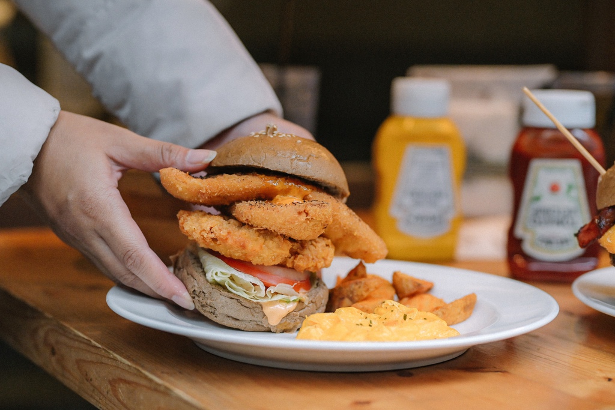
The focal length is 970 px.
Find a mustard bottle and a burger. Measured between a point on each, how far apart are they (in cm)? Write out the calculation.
Mustard bottle: at (418, 173), depth ≈ 87.4 cm
Burger: at (265, 230), depth ≈ 58.3 cm
Gap in the image plane ≈ 13.3 cm
Depth gap = 87.4 − 58.3 = 29.1 cm
Distance = √(gap in the image plane² + depth gap²) = √(13.3² + 29.1²) = 32.0 cm
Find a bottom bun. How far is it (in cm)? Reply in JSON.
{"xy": [239, 305], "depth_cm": 56.8}
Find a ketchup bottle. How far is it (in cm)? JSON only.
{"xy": [554, 187], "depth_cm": 77.1}
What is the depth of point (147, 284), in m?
0.585
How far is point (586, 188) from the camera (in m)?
0.772
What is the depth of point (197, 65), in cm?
80.3
